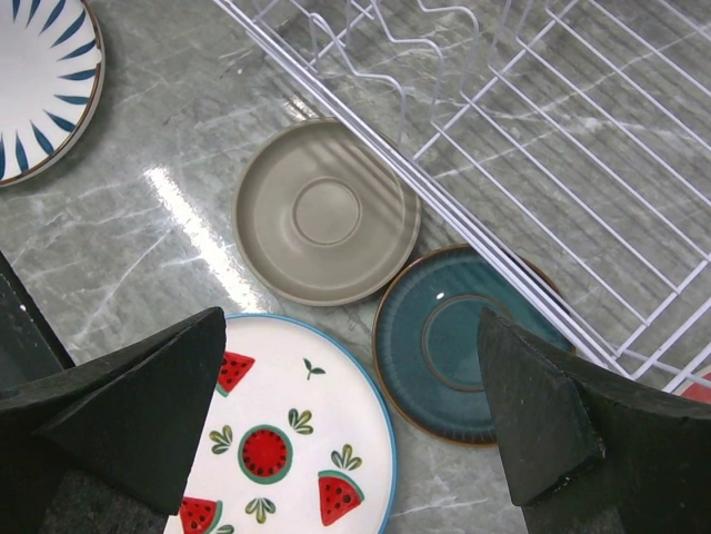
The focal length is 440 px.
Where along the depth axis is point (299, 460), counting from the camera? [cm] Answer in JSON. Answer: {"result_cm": 31.7}
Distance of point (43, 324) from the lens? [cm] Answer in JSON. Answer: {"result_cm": 35.7}
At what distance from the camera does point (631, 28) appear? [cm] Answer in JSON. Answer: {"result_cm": 33.6}
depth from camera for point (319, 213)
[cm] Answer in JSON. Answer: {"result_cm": 34.3}
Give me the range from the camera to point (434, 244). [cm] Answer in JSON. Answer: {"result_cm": 33.4}
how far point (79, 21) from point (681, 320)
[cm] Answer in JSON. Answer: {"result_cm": 53.7}
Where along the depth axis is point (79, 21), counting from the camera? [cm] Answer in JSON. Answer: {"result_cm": 37.3}
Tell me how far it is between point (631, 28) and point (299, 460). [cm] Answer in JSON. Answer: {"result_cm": 41.4}
